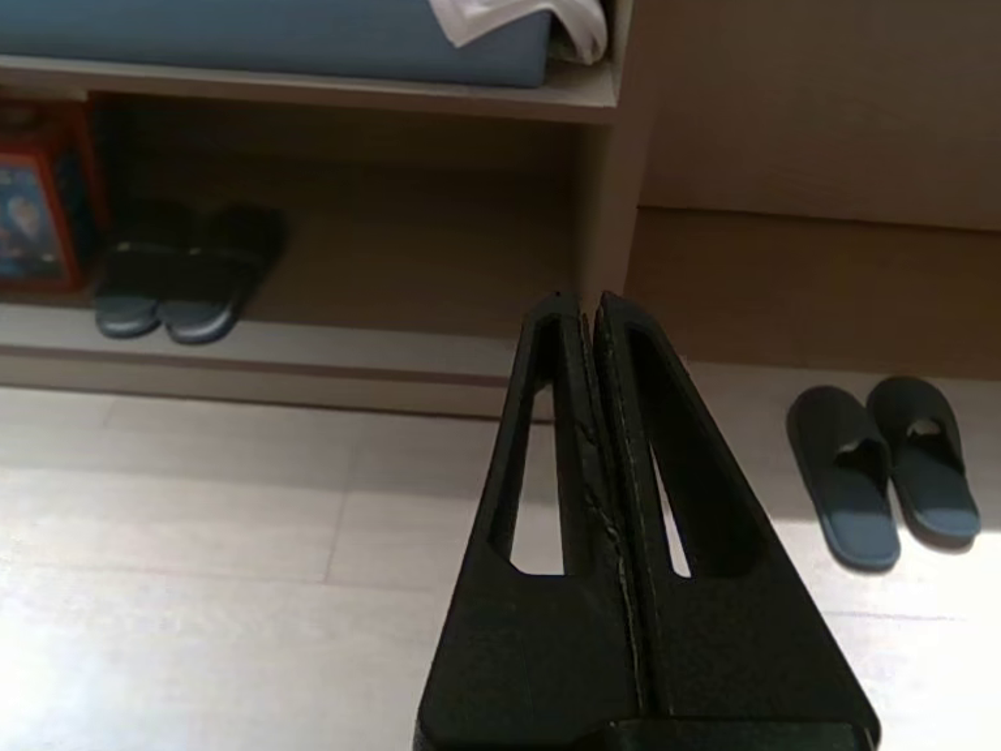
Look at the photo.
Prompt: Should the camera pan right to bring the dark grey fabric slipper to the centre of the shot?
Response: Yes.

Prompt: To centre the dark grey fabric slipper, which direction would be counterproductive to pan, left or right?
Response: Left.

